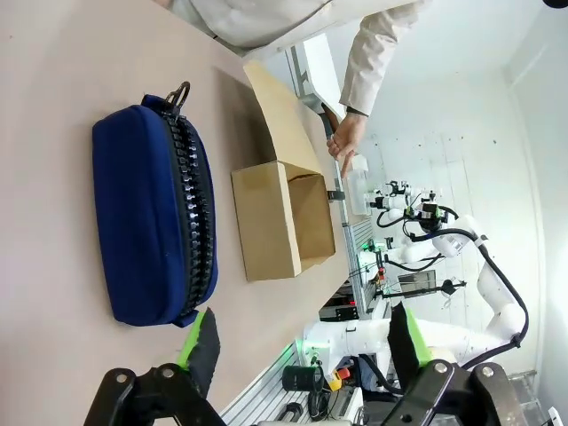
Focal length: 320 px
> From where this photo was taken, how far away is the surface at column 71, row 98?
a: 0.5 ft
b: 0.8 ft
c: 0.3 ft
b
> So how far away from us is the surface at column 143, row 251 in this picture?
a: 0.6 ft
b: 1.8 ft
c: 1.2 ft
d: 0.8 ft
d
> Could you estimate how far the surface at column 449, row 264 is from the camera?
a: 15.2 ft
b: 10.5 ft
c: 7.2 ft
b
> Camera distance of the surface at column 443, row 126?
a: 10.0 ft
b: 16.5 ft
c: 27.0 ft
a
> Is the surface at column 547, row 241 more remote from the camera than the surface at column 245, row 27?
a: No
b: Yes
b
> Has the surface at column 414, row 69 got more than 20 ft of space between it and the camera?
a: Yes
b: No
b
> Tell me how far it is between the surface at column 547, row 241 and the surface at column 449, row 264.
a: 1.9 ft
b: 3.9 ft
b
